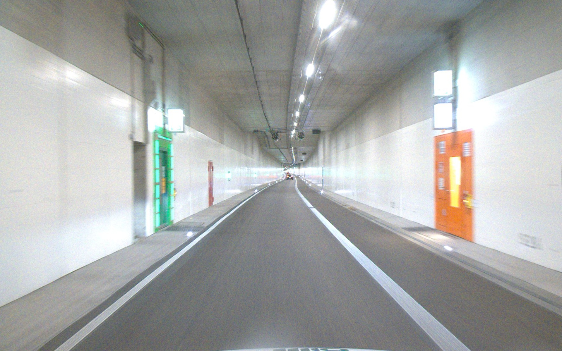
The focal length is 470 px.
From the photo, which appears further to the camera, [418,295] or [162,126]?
[162,126]

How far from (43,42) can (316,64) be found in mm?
10518

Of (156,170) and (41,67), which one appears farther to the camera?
(156,170)

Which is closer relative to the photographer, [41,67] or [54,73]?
[41,67]

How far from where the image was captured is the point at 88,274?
277 inches

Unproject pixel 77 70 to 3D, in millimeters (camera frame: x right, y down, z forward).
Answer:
(-3200, -1507, 7273)

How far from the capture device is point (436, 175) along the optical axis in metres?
13.2

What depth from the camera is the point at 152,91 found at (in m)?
11.0

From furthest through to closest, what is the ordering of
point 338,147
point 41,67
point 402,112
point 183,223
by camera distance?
1. point 338,147
2. point 402,112
3. point 183,223
4. point 41,67

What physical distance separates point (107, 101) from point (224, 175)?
18.1m

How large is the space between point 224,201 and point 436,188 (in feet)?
49.5

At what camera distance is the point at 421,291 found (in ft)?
20.9

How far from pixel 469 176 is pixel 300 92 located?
443 inches

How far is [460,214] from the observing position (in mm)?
11505

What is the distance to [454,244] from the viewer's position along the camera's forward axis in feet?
34.3

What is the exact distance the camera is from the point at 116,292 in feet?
19.6

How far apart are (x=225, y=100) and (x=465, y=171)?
14105mm

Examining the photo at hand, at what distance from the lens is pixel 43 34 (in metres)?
6.23

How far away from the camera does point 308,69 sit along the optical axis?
16623 mm

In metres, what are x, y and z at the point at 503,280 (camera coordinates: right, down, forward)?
(3.27, 1.55, 7.10)

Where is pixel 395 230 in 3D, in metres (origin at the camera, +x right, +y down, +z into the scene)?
(3.13, 1.58, 13.44)

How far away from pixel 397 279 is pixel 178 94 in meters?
10.0

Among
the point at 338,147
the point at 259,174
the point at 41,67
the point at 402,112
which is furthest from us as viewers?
the point at 259,174
